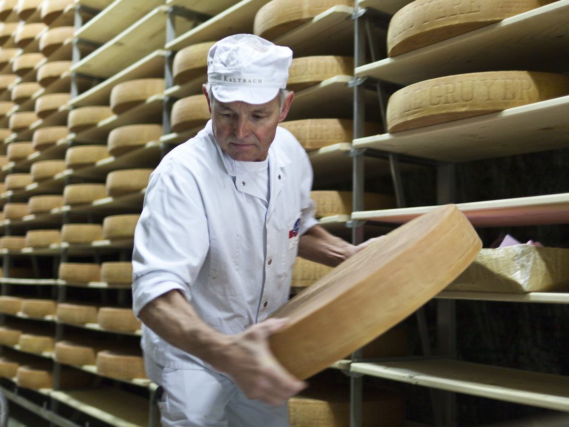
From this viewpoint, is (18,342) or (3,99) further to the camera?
(3,99)

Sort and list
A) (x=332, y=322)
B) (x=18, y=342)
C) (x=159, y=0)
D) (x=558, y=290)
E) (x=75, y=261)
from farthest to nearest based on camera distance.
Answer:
(x=75, y=261)
(x=18, y=342)
(x=159, y=0)
(x=558, y=290)
(x=332, y=322)

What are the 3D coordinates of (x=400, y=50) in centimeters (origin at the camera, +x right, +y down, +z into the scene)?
(40, -56, 191)

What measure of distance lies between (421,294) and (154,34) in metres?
3.28

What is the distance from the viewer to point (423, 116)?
67.2 inches

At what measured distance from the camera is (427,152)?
7.07ft

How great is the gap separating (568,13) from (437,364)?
4.02 ft

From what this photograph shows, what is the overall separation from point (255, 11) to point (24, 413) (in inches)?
159

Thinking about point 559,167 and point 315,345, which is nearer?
point 315,345

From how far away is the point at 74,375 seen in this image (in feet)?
13.6

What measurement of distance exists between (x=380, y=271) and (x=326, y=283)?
0.48 metres

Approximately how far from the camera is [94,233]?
153 inches

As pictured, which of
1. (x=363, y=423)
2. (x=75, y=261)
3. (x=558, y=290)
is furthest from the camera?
(x=75, y=261)

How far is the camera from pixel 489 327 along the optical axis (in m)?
2.27

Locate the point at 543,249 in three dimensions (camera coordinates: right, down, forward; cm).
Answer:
(72, 10, 152)

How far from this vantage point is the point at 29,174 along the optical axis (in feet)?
16.5

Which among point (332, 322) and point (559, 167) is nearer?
point (332, 322)

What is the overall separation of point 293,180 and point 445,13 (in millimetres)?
714

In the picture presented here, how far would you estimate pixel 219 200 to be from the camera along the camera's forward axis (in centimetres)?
137

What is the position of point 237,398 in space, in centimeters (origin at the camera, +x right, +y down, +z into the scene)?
(-12, 47, 141)

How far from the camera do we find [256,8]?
264 centimetres

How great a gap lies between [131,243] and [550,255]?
2.73 metres

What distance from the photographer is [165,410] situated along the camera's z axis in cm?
132
